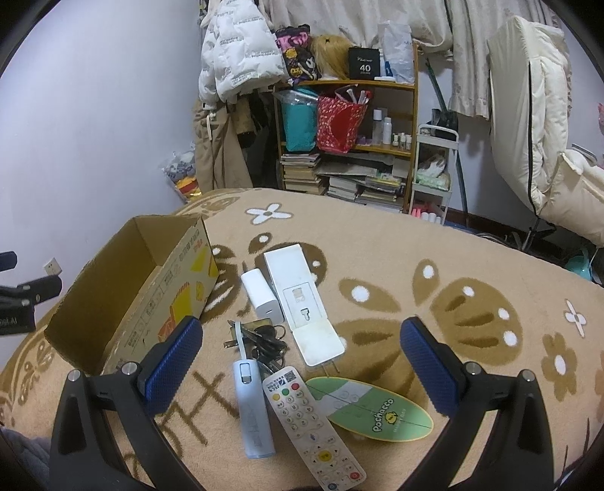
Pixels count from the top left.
Question: Could you tell me how far apart the point at (370, 111) and the point at (488, 249) really are in centimetres? Digits only.
Answer: 86.3

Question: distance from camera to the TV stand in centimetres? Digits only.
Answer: TV stand not found

Question: Find the white remote control. Give the pixel, then the depth in centimetres.
Answer: (313, 419), 17.3 centimetres

Question: What depth does the camera see the point at (363, 337) at in centimetres? Digits only.
Answer: 25.8

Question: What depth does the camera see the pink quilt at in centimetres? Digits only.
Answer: Not visible

